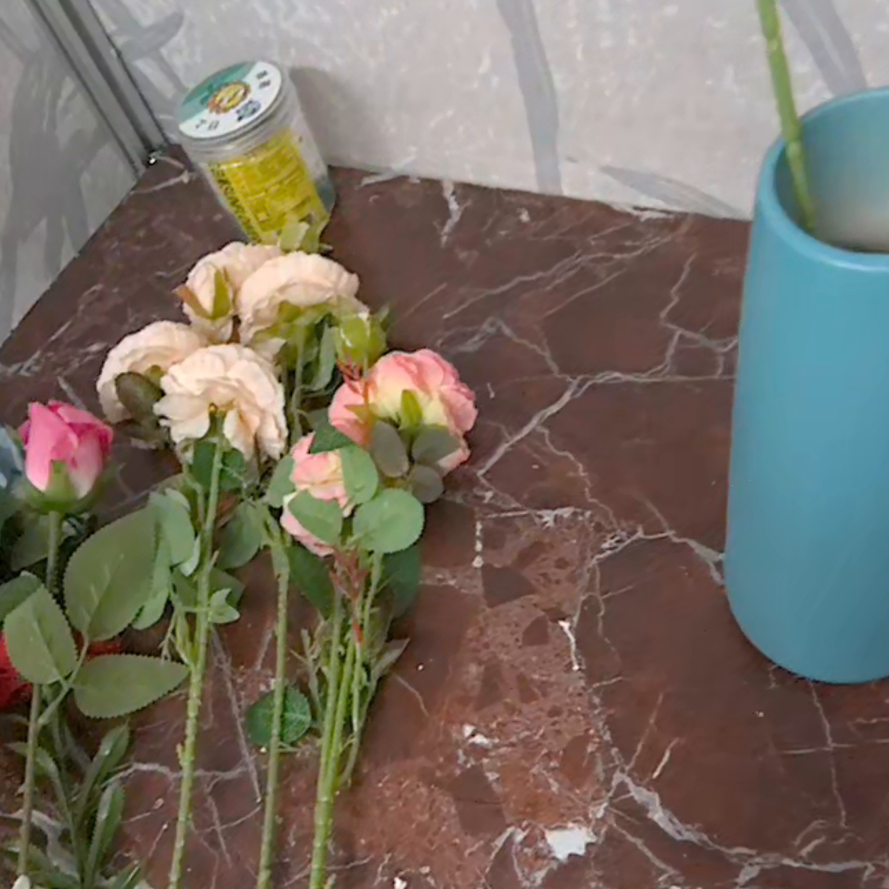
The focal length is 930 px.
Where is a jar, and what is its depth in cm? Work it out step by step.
Location: (247, 139)
Opposite edges: (207, 177), (311, 134)
Size in pixels = sqrt((311 - 207)**2 + (177 - 134)**2) = 113 px
Real size ~ 7.5 cm
Depth = focal length * real size / size in pixels = 930 * 7.5 / 113 = 61.7 cm
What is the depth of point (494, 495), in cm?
51.4
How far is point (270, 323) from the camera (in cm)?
56.7
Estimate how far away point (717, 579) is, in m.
0.457
